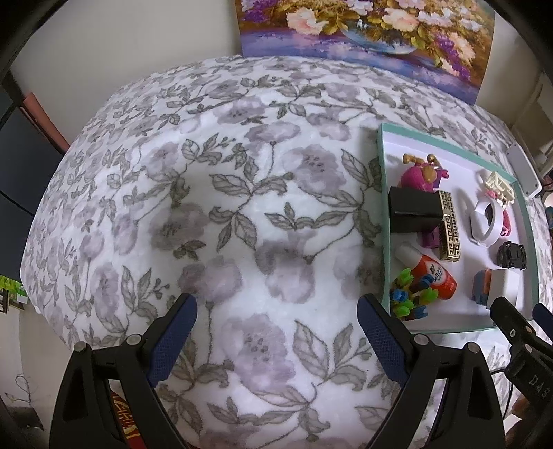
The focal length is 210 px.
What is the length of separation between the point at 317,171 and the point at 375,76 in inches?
11.84

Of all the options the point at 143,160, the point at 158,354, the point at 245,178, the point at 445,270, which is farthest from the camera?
the point at 143,160

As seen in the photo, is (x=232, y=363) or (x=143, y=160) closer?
(x=232, y=363)

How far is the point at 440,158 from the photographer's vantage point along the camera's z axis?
21.4 centimetres

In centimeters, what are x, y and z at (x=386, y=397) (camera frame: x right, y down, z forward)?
(10.1, 14.7, 13.3)

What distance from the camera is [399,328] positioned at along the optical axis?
0.238ft

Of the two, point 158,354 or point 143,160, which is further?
point 143,160

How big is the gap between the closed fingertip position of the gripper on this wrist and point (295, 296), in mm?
53

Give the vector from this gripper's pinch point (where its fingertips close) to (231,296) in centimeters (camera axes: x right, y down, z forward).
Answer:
(-3.9, 1.8, 5.3)

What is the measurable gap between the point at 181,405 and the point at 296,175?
0.884ft

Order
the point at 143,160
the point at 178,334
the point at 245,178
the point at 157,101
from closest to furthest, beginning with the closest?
the point at 178,334
the point at 245,178
the point at 143,160
the point at 157,101

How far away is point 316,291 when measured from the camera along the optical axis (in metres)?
0.178

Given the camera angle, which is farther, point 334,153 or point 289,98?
point 289,98

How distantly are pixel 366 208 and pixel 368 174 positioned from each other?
0.146ft

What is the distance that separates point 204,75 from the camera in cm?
34.7

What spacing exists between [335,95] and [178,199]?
27.8 cm

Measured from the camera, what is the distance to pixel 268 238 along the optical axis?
7.87 inches

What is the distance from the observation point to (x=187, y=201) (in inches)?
8.85

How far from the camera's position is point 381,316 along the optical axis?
8.4cm

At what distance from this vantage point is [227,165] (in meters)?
0.237

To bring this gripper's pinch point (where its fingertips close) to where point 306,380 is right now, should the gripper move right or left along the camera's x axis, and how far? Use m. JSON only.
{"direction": "right", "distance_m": 0.026}

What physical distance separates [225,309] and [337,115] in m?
0.279

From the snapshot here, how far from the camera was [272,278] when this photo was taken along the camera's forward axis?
186mm

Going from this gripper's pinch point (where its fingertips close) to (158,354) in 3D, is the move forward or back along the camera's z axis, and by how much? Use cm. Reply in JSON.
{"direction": "back", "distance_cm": 6.7}

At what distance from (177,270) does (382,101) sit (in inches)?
14.92

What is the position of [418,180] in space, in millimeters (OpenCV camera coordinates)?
(133, -53, 161)

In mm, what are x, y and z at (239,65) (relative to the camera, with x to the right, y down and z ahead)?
(-79, -375, 346)
